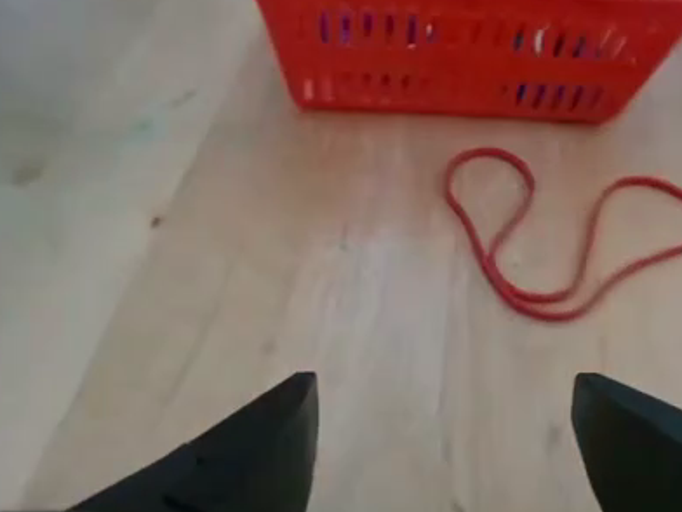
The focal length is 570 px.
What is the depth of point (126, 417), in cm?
14.2
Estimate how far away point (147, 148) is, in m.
0.20
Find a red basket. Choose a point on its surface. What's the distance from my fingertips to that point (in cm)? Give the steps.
Where the fingertips would meet: at (448, 391), depth ≈ 11.0 cm
Red basket: at (467, 44), depth ≈ 18.5 cm
Forward = object depth − fingertip depth = 18.5 − 11.0 = 7.5 cm
Right of the fingertips ≈ 1.3 cm
Down from the fingertips ≈ -10.1 cm
Distance = √(forward² + right² + down²) = √(7.5² + 1.3² + (-10.1)²) = 12.6 cm
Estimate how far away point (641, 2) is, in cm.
17.0
